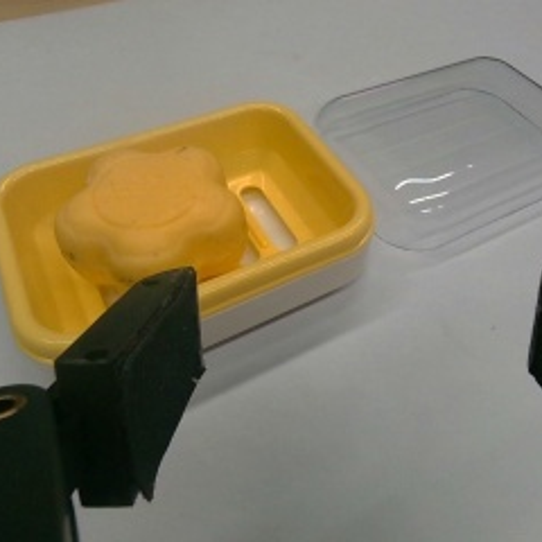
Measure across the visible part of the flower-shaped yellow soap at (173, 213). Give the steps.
Physical size ~ 6.3 cm
Endpoints: (55, 230), (240, 204)
Apparent size = sqrt((240 - 55)**2 + (230 - 204)**2) = 187 px
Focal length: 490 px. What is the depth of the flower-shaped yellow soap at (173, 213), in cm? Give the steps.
Distance = focal length * physical size / apparent size = 490 * 6.3 / 187 = 16.5 cm
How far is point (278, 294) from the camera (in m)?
0.173
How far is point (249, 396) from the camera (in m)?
0.175
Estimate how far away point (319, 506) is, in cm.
15.4
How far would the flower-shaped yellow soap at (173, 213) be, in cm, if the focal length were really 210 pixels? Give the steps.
Distance = focal length * physical size / apparent size = 210 * 6.3 / 187 = 7.1 cm
